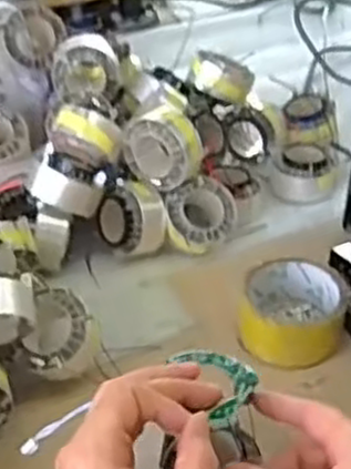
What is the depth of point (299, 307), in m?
0.641
